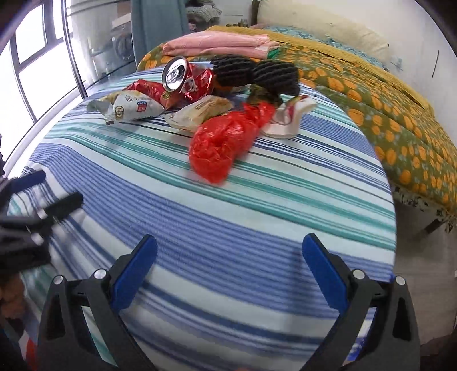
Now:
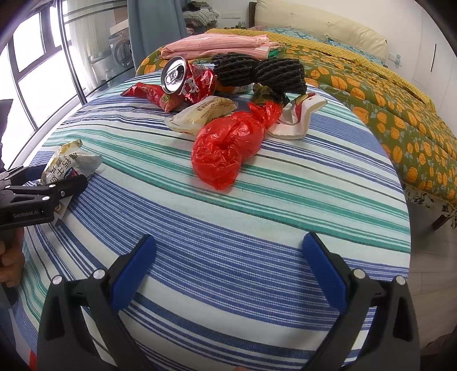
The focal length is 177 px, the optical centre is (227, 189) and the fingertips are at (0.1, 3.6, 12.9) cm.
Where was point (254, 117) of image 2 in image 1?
[248, 117]
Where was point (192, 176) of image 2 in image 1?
[188, 169]
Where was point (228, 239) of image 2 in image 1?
[219, 227]
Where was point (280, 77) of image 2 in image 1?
[275, 79]
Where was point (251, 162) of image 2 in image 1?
[243, 158]
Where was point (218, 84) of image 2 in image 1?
[217, 83]
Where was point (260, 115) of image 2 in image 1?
[253, 115]
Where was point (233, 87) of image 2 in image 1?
[231, 87]
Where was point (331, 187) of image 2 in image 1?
[319, 184]
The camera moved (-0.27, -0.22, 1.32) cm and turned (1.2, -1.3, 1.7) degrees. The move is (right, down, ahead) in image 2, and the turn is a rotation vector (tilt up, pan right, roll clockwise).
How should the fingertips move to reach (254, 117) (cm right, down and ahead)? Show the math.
In image 1: (248, 117)
Lens distortion: small
Corrected for the turn = (248, 117) rotated by (-1.2, 1.3, -1.7) degrees = (250, 120)
Disparity in x = 250 - 254 = -4 px, too small to triangulate
Depth by eye ≈ 15.9 cm
Right of the camera ≈ 2.6 cm
Down from the camera ≈ -7.0 cm
Offset = (right, down, depth) - fingertips = (2.6, -7.0, 15.9) - (0.1, 3.6, 12.9) = (2.5, -10.6, 3.0) cm
Between the fingers? no
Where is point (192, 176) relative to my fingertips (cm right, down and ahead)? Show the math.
In image 1: (188, 169)
Lens distortion: small
Corrected for the turn = (188, 169) rotated by (-1.2, 1.3, -1.7) degrees = (192, 174)
Disparity in y = 174 - 176 = -2 px, too small to triangulate
Depth by eye ≈ 14.9 cm
Right of the camera ≈ -3.1 cm
Down from the camera ≈ -1.1 cm
Offset = (right, down, depth) - fingertips = (-3.1, -1.1, 14.9) - (0.1, 3.6, 12.9) = (-3.2, -4.7, 2.0) cm
Between the fingers? no
